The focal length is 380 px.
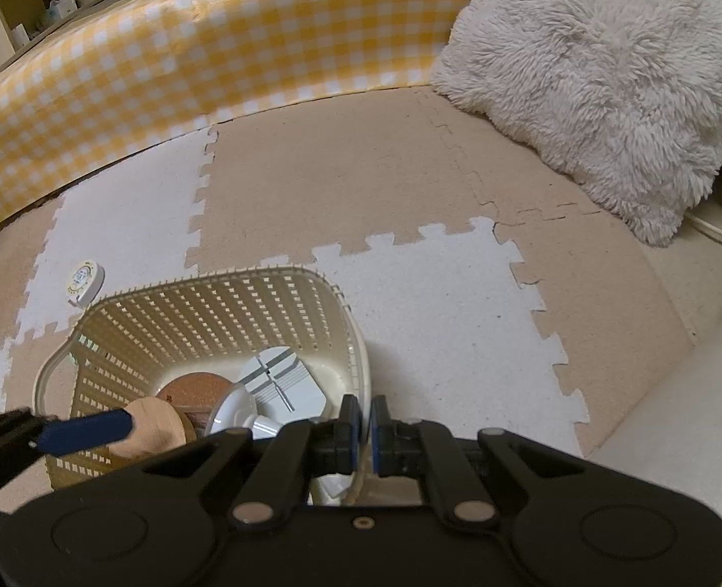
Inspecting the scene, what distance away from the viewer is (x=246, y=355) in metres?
0.26

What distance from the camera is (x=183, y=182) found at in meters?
0.41

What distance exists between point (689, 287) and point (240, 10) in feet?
1.85

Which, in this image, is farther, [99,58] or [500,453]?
[99,58]

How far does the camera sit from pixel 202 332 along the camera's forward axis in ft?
0.80

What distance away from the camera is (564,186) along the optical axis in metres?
0.34

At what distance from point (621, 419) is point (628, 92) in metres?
0.27

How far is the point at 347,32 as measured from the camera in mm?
395

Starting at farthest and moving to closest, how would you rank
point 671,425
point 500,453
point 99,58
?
1. point 99,58
2. point 671,425
3. point 500,453

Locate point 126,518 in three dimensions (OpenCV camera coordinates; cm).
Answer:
(-3.9, 3.6, 4.5)

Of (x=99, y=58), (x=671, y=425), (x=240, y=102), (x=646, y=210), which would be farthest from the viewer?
(x=240, y=102)

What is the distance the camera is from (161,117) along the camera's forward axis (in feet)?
1.44

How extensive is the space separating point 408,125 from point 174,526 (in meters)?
0.45

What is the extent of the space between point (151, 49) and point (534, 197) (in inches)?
18.58

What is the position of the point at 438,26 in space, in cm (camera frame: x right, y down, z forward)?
(10.0, -35.4, 40.2)

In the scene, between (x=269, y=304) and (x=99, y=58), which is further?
(x=99, y=58)

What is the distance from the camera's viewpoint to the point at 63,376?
286mm

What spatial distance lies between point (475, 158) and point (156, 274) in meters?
0.35

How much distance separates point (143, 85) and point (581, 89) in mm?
503

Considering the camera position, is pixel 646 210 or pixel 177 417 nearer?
pixel 177 417

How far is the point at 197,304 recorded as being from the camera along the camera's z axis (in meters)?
0.22

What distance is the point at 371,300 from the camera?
29.4cm

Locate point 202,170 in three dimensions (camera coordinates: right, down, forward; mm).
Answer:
(-195, -153, 420)
